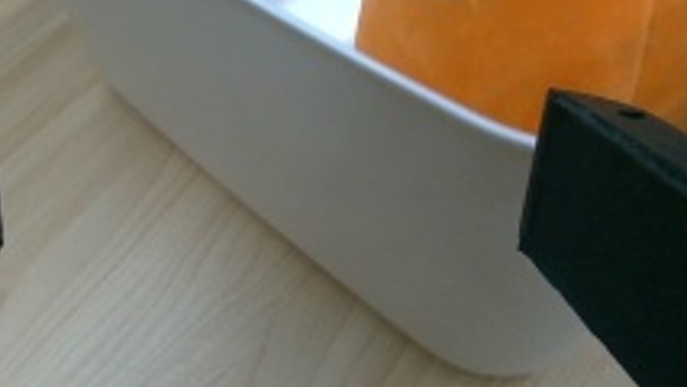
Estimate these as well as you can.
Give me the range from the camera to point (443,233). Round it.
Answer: 7 inches
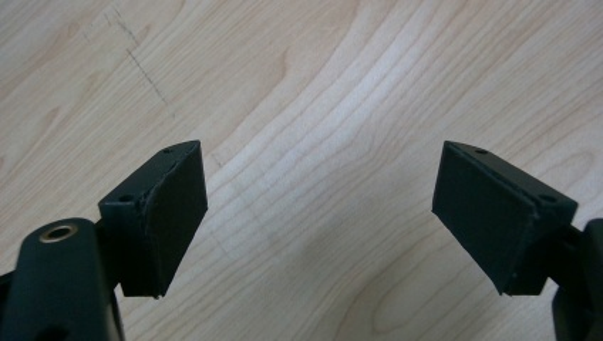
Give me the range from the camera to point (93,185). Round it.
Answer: 7 inches
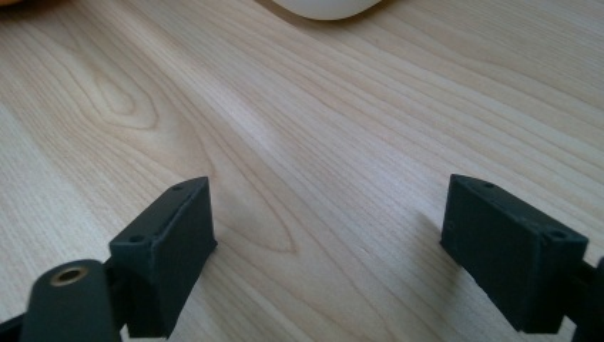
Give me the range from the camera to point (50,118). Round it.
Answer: 5 inches
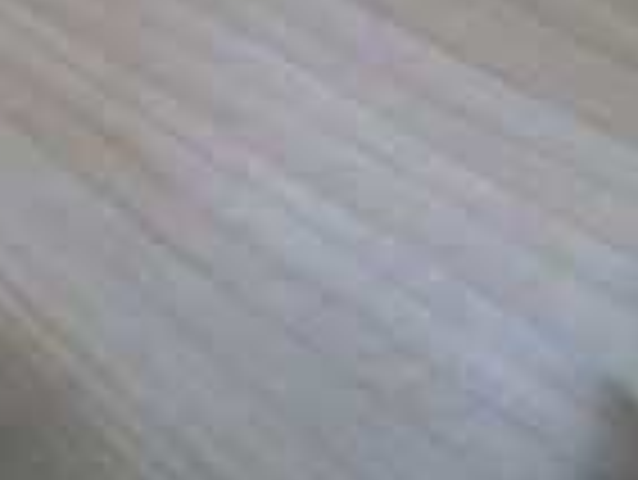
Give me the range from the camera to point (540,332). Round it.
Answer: 5 inches
